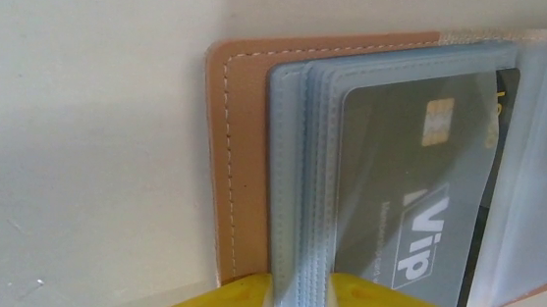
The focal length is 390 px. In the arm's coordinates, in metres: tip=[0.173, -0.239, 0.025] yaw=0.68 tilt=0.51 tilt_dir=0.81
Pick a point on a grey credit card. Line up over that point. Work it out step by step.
Grey credit card: pixel (410, 198)
Going straight down, the gripper lands at: (299, 292)
Gap right in the picture ≈ 0.031 m
Gap up in the picture ≈ 0.018 m
Picture right, in the arm's axes = (cos(yaw), sin(yaw)) = (cos(0.68), sin(0.68)) = (0.778, 0.629)
Picture up, in the arm's axes = (-sin(yaw), cos(yaw)) = (-0.629, 0.778)
Move = gap right × picture right + gap up × picture up = 0.031 × (0.778, 0.629) + 0.018 × (-0.629, 0.778) = (0.013, 0.034) m
New position = tip + move = (0.173, -0.239) + (0.013, 0.034) = (0.186, -0.205) m
Distance to move = √(0.013² + 0.034²) = 0.036 m
Lined up already (within 0.02 m)? 0.036 ≥ 0.02, so no
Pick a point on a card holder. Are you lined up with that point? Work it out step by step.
Card holder: pixel (239, 160)
Going straight down, the gripper lands at: (299, 292)
Gap right in the picture ≈ -0.012 m
Gap up in the picture ≈ 0.036 m
Picture right, in the arm's axes = (cos(yaw), sin(yaw)) = (cos(0.68), sin(0.68)) = (0.778, 0.629)
Picture up, in the arm's axes = (-sin(yaw), cos(yaw)) = (-0.629, 0.778)
Move = gap right × picture right + gap up × picture up = -0.012 × (0.778, 0.629) + 0.036 × (-0.629, 0.778) = (-0.032, 0.020) m
New position = tip + move = (0.173, -0.239) + (-0.032, 0.020) = (0.141, -0.219) m
Distance to move = √((-0.032)² + 0.020²) = 0.038 m
Lined up (within 0.02 m)? 0.038 ≥ 0.02, so no
